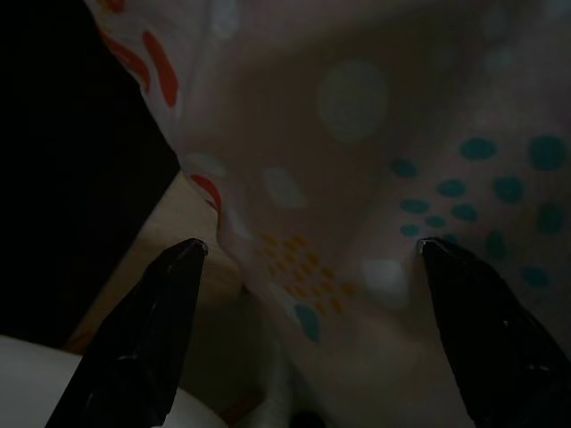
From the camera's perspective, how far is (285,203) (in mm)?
131

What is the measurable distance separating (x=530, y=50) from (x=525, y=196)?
36mm

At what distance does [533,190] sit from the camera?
8.8 centimetres

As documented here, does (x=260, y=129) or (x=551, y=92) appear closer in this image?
(x=551, y=92)

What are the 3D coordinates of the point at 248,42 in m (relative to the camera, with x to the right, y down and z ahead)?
(-0.010, -0.042, 0.088)

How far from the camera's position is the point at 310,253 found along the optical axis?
13.9cm

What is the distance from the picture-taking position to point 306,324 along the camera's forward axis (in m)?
0.163

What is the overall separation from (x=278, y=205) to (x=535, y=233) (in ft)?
0.260

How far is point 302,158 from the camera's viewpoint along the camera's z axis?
0.357 feet

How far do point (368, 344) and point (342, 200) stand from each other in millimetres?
77

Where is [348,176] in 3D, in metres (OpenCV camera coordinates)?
(0.018, -0.011, 0.107)

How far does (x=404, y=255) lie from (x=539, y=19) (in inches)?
2.57

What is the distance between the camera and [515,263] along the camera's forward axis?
9.9 cm

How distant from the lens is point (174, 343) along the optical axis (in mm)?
87

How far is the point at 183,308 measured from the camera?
0.311 ft

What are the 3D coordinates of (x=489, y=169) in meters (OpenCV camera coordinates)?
(0.052, -0.011, 0.094)

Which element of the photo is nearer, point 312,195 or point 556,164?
point 556,164

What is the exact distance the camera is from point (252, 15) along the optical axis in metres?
0.084

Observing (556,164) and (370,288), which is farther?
(370,288)

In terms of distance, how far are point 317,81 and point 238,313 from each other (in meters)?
0.812

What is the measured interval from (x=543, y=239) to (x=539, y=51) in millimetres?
49
